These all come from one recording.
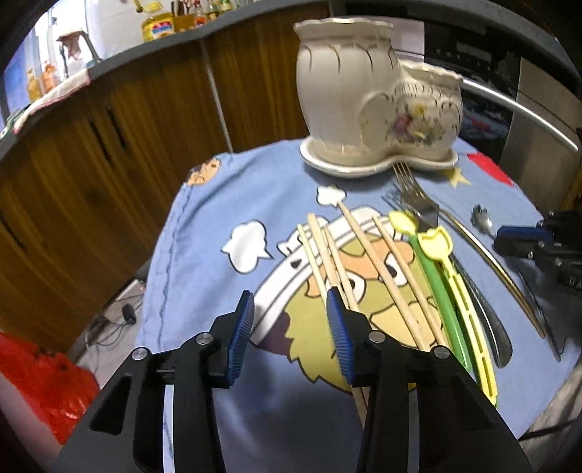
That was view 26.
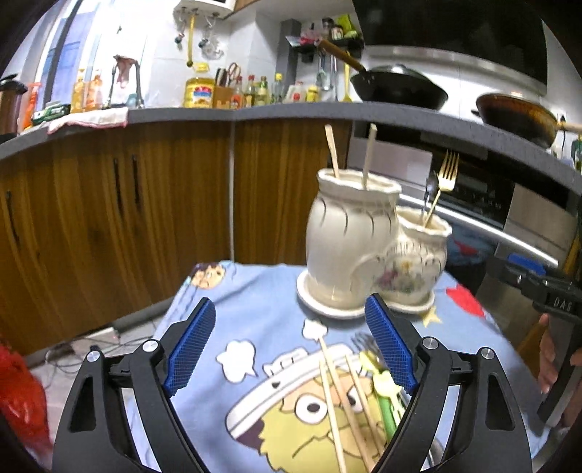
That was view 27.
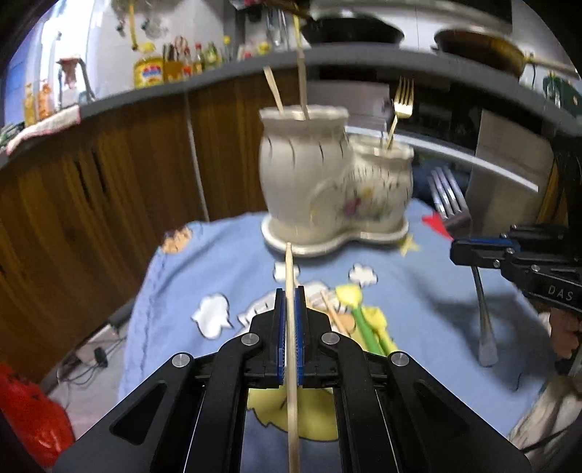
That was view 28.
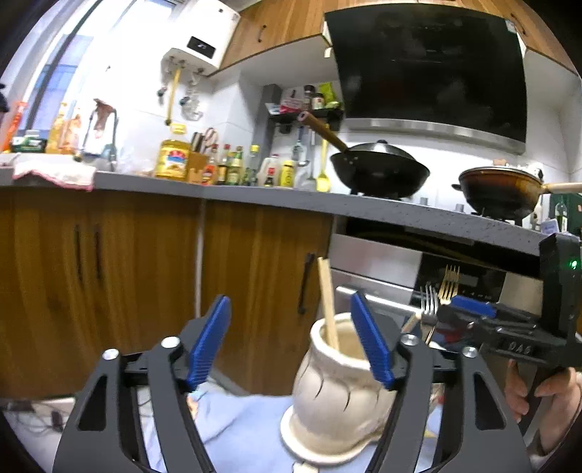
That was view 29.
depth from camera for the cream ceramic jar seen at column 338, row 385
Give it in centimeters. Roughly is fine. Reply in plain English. Somewhere near 13 cm.
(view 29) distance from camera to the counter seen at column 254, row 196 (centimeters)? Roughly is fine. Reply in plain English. Looks like 57 cm.
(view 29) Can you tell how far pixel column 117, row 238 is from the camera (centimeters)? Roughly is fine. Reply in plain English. Roughly 49 cm from the viewpoint.
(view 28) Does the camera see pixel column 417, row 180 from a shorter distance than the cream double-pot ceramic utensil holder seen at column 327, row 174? no
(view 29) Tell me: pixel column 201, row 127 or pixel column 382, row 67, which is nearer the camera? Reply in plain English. The nearer one is pixel column 382, row 67.
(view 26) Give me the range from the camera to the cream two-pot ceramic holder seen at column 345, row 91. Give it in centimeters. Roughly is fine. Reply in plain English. Depth: 13 cm.
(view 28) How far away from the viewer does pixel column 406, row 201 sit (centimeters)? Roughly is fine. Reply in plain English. That's 22 cm.
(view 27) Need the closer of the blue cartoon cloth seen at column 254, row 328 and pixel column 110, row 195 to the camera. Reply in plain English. Should be the blue cartoon cloth seen at column 254, row 328.
